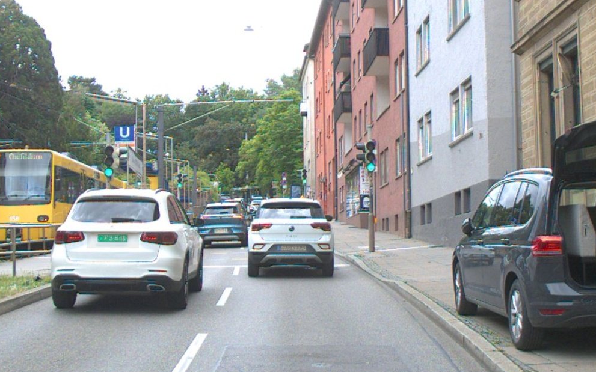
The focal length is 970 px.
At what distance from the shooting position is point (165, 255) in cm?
1245

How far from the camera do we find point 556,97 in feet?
53.2

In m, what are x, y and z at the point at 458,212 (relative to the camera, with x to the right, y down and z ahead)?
(4.23, 0.67, 25.56)

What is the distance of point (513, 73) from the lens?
22.1m

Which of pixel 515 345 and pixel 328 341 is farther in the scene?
pixel 328 341

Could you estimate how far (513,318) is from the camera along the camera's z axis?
9505 millimetres

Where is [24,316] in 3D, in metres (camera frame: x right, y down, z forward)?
(-3.62, 1.65, 12.88)

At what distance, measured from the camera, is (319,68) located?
73.0 m

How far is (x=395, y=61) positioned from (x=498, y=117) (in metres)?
14.0

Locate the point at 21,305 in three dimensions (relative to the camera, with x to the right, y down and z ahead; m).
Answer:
(-3.83, 1.58, 13.43)

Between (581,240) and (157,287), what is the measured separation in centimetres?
569

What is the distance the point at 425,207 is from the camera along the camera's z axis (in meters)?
30.6

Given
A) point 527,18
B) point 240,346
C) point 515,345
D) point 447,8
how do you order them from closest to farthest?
point 515,345 < point 240,346 < point 527,18 < point 447,8

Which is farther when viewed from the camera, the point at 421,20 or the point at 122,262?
the point at 421,20

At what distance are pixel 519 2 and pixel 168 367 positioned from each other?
12.7 m

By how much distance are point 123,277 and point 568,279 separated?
5928 mm

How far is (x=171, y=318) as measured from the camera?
42.1 ft

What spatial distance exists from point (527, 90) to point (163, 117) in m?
25.3

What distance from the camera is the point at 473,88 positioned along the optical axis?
23445 millimetres

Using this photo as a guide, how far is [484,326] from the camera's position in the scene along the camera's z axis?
36.0ft

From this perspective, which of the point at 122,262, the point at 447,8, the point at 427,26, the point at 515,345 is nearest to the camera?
the point at 515,345

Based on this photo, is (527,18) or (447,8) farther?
(447,8)

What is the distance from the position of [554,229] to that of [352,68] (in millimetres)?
41676
